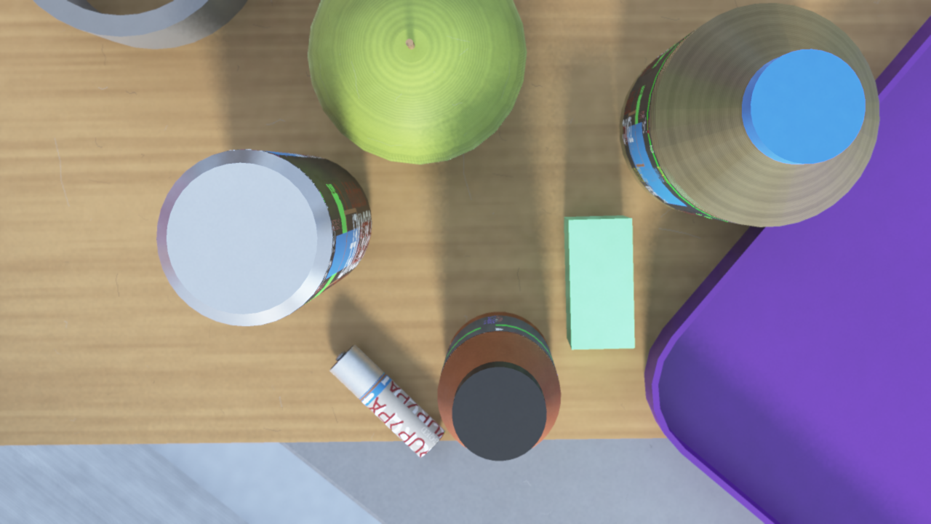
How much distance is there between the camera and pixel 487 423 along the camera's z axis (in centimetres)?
42.2

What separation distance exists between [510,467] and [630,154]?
136 millimetres

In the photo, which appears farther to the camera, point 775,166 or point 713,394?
point 713,394

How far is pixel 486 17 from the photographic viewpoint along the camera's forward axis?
1.505 feet

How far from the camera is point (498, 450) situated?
0.422 m

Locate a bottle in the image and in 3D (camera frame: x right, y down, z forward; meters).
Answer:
[499, 386], at (0.011, 0.039, 0.421)

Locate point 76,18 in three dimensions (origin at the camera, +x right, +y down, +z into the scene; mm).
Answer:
(-139, -87, 478)

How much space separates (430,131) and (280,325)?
117 mm

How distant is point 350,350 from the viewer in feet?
1.706

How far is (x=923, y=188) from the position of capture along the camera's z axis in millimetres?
520

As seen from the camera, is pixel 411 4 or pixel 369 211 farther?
pixel 369 211

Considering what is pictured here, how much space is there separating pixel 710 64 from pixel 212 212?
15.2 centimetres

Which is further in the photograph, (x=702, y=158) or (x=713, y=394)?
(x=713, y=394)

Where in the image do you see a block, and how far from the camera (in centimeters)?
(599, 282), 49.3 centimeters

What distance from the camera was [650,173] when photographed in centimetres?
45.9

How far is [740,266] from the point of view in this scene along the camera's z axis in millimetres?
499

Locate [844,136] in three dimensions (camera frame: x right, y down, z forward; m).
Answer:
(0.100, -0.033, 0.351)

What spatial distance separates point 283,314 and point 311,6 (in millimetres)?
170

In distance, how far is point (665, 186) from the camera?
44.4 centimetres
